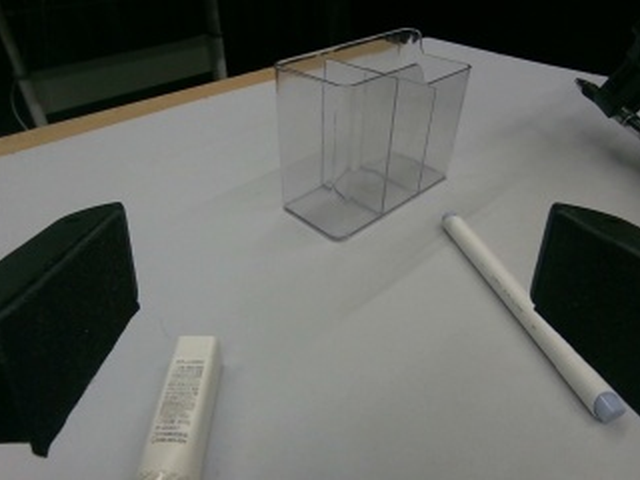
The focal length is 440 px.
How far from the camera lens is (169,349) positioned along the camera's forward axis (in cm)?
21.7

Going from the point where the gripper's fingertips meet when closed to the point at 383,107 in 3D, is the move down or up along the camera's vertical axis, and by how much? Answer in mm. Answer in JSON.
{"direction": "up", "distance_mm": 71}

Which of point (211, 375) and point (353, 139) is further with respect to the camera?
point (353, 139)

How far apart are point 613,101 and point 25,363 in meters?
0.426

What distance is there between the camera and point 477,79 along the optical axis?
0.542 meters

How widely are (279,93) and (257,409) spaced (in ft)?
0.581

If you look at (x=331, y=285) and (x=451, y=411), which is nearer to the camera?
(x=451, y=411)

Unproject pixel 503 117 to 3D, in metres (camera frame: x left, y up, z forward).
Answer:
(-0.186, 0.126, 0.449)

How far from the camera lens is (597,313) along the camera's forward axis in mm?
80

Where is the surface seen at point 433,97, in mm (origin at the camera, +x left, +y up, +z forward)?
(-72, 91, 279)

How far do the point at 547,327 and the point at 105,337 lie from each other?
0.203 metres

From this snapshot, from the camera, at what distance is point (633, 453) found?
6.99 inches

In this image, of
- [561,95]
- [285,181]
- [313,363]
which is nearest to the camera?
[313,363]

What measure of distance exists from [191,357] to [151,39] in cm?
213.2

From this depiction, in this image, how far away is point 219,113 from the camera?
18.01 inches

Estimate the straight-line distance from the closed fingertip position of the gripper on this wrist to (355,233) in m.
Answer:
0.189

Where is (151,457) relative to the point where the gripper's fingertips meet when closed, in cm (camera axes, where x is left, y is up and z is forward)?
(6.1, -8.2, 4.4)

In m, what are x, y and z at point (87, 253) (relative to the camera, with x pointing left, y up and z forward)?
(0.040, -0.002, 0.072)

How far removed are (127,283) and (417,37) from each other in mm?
304

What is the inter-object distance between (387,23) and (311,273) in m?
1.133

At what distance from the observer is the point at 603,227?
8.0 cm

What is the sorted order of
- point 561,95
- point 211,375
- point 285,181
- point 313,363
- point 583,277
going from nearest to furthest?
point 583,277
point 211,375
point 313,363
point 285,181
point 561,95

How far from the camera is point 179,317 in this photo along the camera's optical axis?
9.21 inches

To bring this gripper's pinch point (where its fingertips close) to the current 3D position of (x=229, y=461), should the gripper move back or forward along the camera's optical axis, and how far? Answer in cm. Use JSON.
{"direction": "forward", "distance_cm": 6.5}

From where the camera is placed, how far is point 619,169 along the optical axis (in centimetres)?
36.2

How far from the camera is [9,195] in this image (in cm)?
33.2

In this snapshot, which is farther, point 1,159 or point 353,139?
point 1,159
